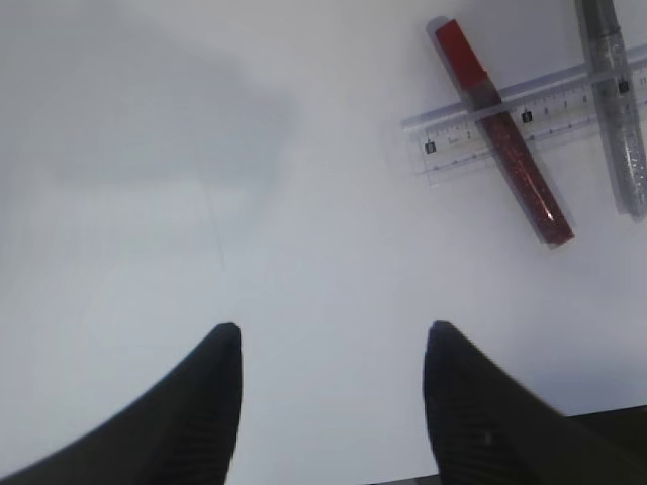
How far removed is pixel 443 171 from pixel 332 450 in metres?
0.174

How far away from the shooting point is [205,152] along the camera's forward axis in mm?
261

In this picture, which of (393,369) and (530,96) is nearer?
(530,96)

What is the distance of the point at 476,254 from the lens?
277mm

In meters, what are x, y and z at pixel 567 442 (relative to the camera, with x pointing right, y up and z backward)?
(0.035, -0.031, -0.072)

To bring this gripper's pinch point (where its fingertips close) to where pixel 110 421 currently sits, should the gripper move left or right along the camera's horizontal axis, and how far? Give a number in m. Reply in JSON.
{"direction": "left", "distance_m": 0.036}

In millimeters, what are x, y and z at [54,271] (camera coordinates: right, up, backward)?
(-145, -25, -270)

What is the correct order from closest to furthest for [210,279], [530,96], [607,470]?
[607,470]
[530,96]
[210,279]

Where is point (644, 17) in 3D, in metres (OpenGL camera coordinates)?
(0.165, 0.107, -0.258)

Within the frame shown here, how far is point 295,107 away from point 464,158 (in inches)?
3.63

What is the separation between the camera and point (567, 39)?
258mm

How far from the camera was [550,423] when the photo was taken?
0.253 feet

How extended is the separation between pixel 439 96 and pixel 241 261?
5.41 inches

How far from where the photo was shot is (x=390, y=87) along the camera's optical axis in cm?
25.9

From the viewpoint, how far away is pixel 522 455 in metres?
0.068

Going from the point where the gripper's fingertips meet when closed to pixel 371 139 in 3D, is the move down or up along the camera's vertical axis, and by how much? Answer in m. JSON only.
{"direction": "up", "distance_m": 0.077}

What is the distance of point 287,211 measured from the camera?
0.269m

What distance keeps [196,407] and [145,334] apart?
0.211 metres

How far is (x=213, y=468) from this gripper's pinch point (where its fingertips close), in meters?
0.037

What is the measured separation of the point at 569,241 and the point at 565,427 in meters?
0.226

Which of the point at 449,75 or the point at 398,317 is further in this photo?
the point at 398,317

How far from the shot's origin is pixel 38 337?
27.6 centimetres

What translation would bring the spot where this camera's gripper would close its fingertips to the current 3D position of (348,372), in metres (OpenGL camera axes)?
(0.011, -0.053, -0.166)

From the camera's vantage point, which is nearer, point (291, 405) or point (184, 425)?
point (184, 425)

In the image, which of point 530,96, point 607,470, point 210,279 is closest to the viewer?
point 607,470

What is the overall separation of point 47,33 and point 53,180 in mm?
73

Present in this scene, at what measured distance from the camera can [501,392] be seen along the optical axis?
8.7 centimetres
